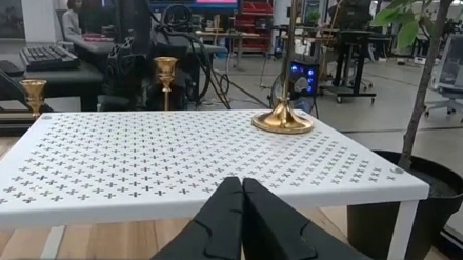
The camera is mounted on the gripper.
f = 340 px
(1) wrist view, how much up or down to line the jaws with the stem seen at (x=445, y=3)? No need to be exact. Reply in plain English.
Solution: You need 57 mm up.
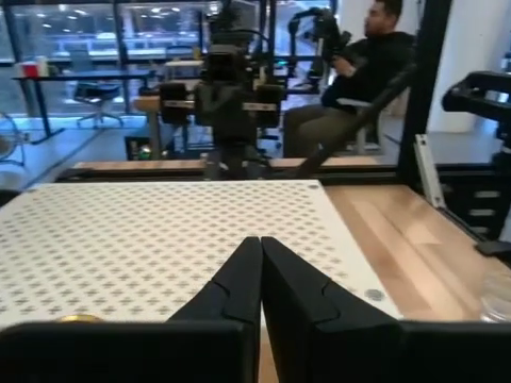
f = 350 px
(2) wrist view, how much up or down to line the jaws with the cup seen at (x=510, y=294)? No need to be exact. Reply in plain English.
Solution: You need 131 mm down.
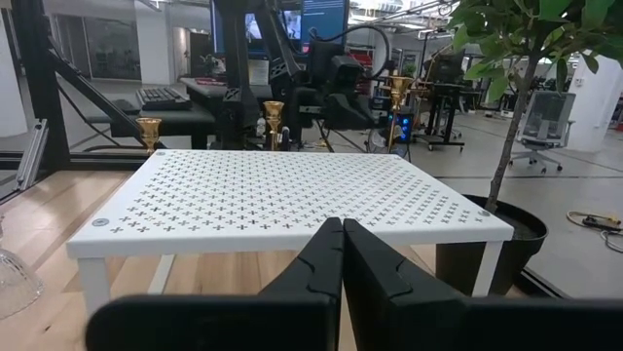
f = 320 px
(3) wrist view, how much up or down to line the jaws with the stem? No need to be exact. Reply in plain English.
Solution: You need 53 mm up.
